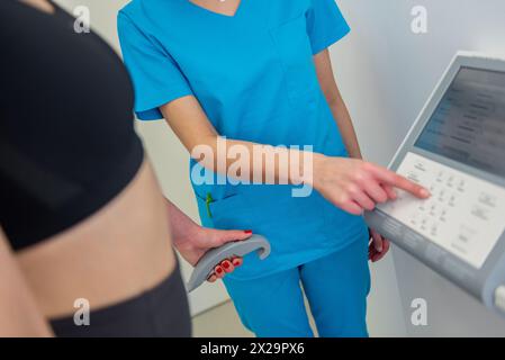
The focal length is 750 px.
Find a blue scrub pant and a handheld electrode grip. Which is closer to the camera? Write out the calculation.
Blue scrub pant: at (321, 290), depth ~ 165.0 cm
Handheld electrode grip: at (225, 254), depth ~ 144.7 cm
Depths: 144.7 < 165.0
Answer: handheld electrode grip
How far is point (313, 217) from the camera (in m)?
1.579
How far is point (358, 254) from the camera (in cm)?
164.8
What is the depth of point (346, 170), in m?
1.250
